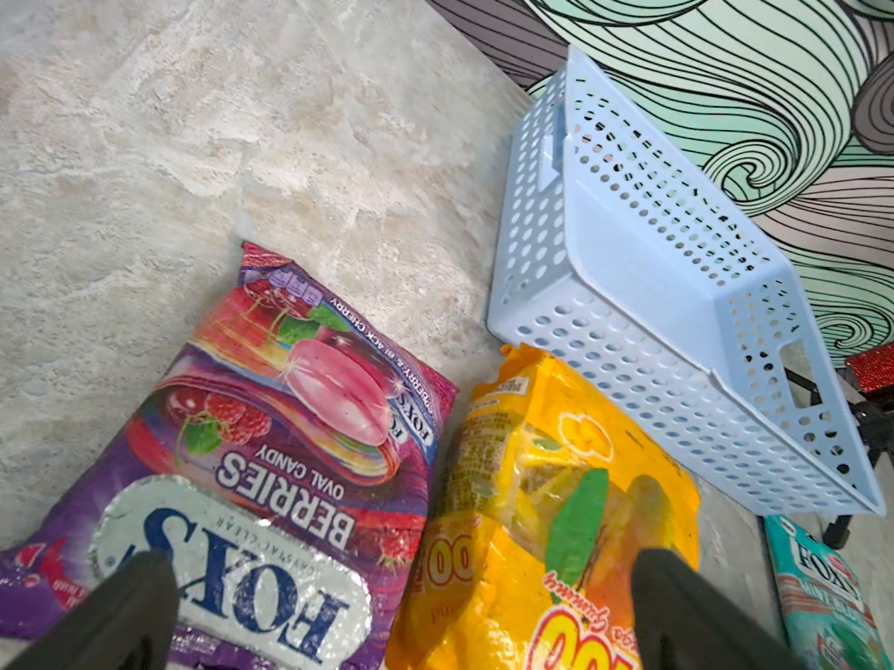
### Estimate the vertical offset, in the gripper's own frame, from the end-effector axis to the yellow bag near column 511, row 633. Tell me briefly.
It's 9.8 centimetres down.

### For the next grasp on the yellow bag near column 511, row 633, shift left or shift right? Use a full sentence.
To grasp the yellow bag near column 511, row 633, the jaws have to slide right.

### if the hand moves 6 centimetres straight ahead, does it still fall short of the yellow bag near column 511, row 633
No.

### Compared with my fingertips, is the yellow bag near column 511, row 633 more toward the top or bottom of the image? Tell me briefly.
The yellow bag near column 511, row 633 is nearer the bottom of the image than the fingertips.

